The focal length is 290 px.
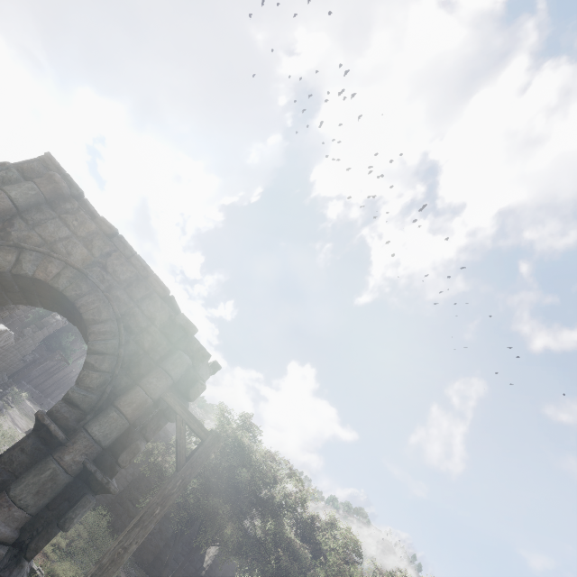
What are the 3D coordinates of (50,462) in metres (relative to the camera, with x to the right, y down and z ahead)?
(-4.63, 3.39, 5.61)

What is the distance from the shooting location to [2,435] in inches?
526

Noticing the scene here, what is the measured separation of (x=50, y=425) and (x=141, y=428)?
176 cm

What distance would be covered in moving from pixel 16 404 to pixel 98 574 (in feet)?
98.1

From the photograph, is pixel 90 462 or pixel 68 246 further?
pixel 68 246

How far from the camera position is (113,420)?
6.32 metres

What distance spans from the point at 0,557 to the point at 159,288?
5676 millimetres

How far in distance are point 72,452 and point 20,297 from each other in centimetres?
472

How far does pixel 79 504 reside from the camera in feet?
19.0

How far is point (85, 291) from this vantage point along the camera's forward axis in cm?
713

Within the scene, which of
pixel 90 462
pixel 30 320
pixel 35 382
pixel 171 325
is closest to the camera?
pixel 90 462

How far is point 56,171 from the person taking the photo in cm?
775

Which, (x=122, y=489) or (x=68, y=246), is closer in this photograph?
(x=68, y=246)

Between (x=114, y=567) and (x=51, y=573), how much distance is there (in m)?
6.69

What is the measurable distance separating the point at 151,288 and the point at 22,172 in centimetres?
423

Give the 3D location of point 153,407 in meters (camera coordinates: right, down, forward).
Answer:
(-3.32, 2.92, 7.11)

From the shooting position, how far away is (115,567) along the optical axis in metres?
4.40

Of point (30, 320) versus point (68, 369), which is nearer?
point (30, 320)

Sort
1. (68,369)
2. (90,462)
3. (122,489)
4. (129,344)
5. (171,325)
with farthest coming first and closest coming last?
1. (68,369)
2. (122,489)
3. (171,325)
4. (129,344)
5. (90,462)

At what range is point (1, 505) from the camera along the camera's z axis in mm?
5102

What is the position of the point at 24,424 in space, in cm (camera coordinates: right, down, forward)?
(-1945, 1001, 2128)

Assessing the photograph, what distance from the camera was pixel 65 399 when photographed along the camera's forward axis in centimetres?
623

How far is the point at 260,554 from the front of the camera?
48.4 feet
